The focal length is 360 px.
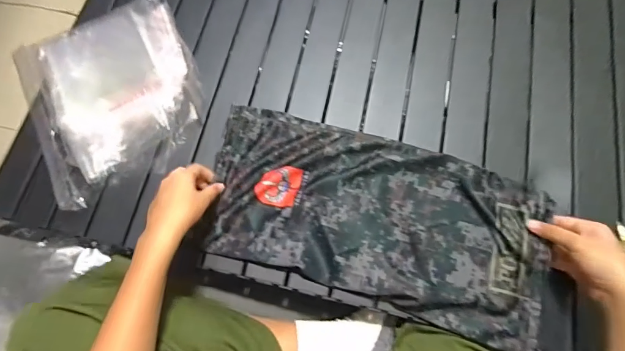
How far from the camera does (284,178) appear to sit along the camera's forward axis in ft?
1.662

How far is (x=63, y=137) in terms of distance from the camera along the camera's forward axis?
1.669 feet

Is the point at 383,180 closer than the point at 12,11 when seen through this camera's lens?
Yes

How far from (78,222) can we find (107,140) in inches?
4.93

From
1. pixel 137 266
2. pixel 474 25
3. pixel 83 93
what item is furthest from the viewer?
pixel 474 25

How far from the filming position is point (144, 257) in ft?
1.225

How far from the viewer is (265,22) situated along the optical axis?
0.604 m

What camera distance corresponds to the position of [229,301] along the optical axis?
518mm

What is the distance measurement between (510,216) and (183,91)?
0.497 m

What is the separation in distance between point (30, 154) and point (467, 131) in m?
0.658

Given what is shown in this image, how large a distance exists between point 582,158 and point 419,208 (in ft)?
0.784

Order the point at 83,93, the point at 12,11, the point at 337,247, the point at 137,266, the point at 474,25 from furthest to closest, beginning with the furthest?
1. the point at 12,11
2. the point at 474,25
3. the point at 83,93
4. the point at 337,247
5. the point at 137,266

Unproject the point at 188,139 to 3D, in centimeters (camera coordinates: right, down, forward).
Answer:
(-18.9, -5.6, 53.8)

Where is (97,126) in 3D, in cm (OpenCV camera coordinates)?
(-32.3, -7.4, 52.3)

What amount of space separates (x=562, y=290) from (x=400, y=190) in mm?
229

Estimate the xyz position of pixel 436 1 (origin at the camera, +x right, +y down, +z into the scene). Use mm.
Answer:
(207, -293, 612)

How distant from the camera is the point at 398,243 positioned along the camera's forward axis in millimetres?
480

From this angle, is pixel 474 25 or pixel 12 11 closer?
pixel 474 25

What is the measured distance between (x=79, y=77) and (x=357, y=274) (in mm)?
504

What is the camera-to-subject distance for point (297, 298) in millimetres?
532

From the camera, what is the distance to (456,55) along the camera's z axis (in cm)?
58.0

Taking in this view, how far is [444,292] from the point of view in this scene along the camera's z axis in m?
0.456

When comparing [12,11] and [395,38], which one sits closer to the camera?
[395,38]
